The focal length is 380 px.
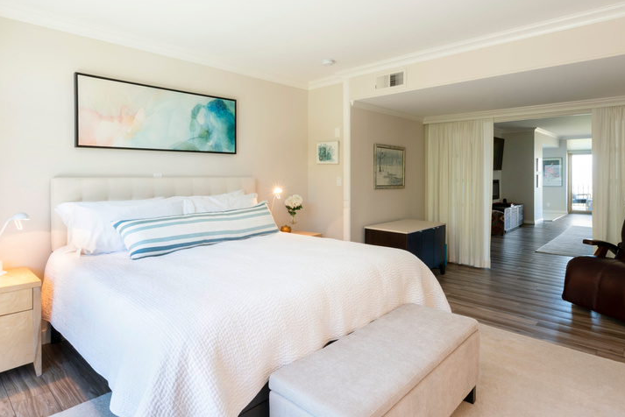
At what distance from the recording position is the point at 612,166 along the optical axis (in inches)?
174

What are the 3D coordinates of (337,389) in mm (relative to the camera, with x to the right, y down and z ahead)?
(92, 716, 1577)

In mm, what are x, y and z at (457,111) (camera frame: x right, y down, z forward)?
(1958, -1336, 5227)

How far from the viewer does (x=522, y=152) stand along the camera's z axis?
31.2 ft

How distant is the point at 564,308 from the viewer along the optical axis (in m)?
3.93

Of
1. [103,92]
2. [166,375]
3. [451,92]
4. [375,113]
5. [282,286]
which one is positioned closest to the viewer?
[166,375]

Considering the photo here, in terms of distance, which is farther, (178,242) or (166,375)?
(178,242)

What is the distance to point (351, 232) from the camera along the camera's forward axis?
472 centimetres

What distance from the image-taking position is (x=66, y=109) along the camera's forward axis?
2890 millimetres

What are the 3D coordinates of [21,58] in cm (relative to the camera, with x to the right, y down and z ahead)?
(-216, -112, 264)

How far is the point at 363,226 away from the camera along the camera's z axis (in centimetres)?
491

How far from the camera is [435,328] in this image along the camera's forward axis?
2155 mm

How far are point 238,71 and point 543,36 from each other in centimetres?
287

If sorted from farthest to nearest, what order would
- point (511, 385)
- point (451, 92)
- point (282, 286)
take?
point (451, 92) > point (511, 385) > point (282, 286)

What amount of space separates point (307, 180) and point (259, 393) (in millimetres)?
3506

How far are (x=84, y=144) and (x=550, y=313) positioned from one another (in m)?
4.46

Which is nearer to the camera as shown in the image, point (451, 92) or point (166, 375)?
point (166, 375)

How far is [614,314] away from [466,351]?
2.22m

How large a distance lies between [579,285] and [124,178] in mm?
4266

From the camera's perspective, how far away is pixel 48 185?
112 inches

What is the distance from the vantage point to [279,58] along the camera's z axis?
3.85 meters

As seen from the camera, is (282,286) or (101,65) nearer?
(282,286)

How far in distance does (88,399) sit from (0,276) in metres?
1.05
